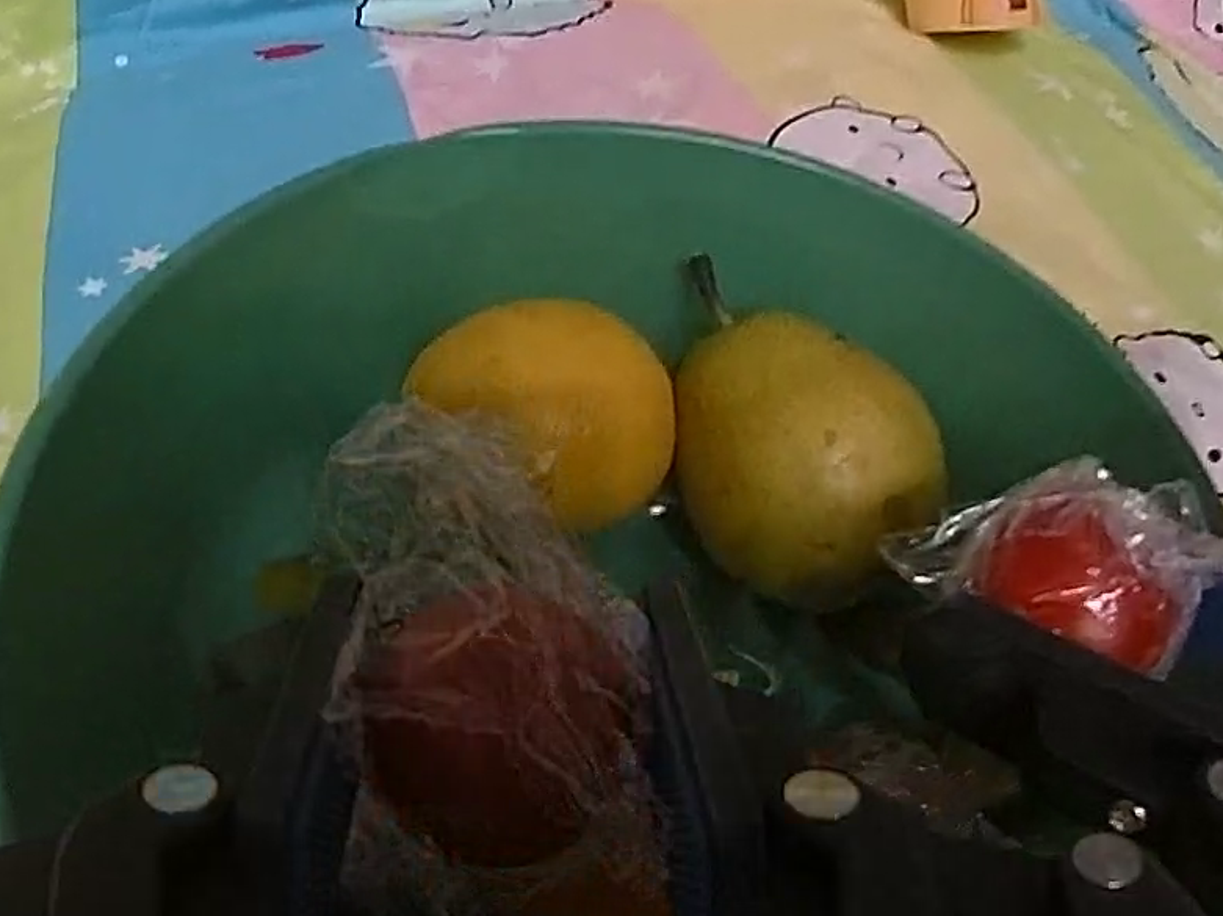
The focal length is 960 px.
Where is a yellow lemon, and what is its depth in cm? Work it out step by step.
Position in the image: (573, 381)
Edges: (467, 316), (662, 482)
Span in pixels = √((662 − 467)² + (482 − 316)²) = 256 px
Real span ≈ 5.3 cm
Depth = focal length × real span ÷ span in pixels = 960 × 5.3 ÷ 256 = 19.9 cm
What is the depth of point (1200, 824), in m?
0.07
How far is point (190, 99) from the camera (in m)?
0.32
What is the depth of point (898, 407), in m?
0.18
